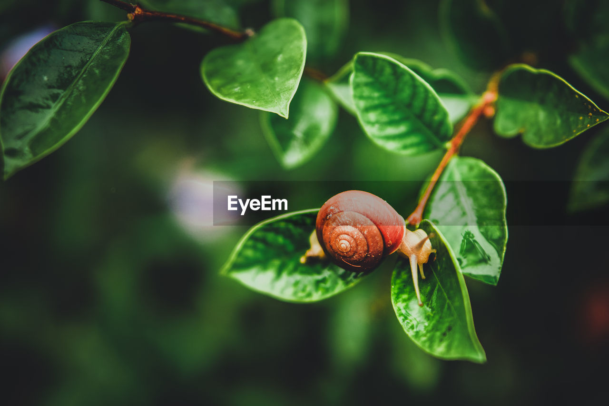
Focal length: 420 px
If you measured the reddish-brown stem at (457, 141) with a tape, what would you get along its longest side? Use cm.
Approximately 4.8 cm
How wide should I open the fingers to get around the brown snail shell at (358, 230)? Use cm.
Approximately 1.8 cm
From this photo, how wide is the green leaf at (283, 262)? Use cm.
Approximately 2.1 cm
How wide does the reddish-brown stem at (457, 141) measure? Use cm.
Approximately 0.3 cm
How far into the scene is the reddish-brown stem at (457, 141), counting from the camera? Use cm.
Approximately 11.0 cm
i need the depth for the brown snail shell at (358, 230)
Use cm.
Approximately 8.4 cm
